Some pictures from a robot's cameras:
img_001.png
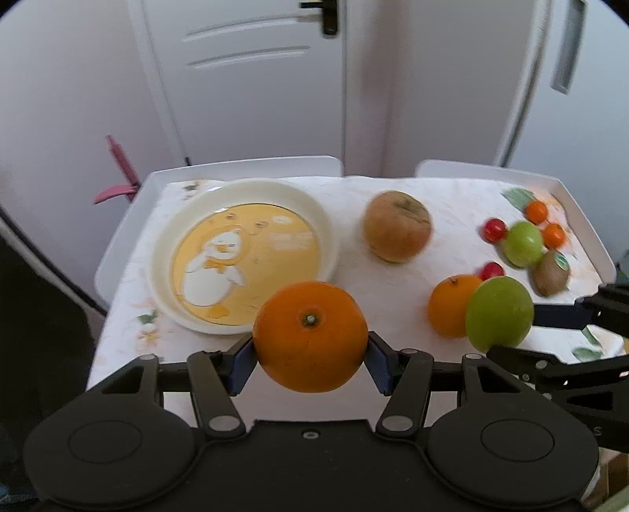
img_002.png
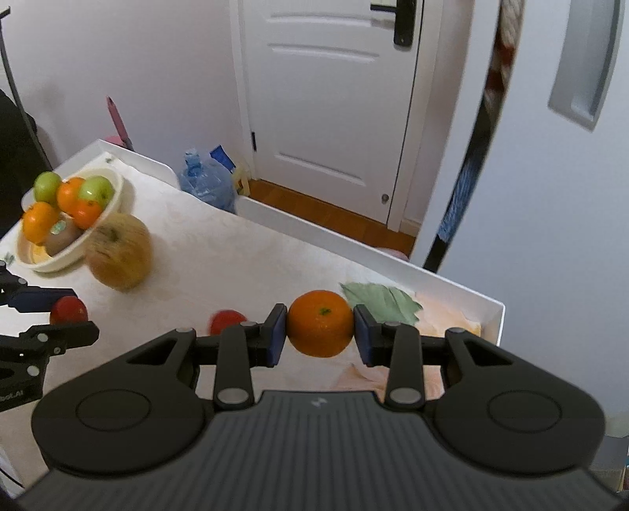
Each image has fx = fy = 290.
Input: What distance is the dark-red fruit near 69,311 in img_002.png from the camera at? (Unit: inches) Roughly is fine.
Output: 5
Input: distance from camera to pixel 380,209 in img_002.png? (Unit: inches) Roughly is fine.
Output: 53
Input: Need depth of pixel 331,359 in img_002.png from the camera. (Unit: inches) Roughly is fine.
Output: 8
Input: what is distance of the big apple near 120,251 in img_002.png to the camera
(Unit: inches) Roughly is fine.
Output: 8
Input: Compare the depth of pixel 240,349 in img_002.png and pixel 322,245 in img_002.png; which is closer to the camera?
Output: pixel 240,349 in img_002.png
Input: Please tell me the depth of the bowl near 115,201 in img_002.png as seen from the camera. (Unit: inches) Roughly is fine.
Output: 12
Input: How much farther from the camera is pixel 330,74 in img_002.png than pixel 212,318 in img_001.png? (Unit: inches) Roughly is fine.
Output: 29
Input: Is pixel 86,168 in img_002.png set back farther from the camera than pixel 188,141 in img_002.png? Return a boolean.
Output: false
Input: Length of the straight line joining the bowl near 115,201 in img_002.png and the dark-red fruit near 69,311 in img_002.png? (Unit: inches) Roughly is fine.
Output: 8
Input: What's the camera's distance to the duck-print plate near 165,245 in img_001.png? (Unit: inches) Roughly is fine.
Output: 12
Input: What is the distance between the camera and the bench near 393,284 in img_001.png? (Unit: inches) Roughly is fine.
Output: 11
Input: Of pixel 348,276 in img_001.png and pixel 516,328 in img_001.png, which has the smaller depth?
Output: pixel 516,328 in img_001.png
